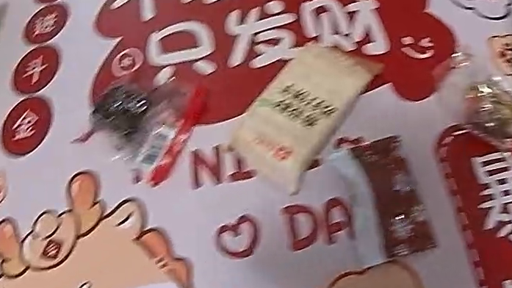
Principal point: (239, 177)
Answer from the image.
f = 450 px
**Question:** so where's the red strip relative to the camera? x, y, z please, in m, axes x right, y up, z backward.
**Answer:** -0.046, 0.038, -0.343

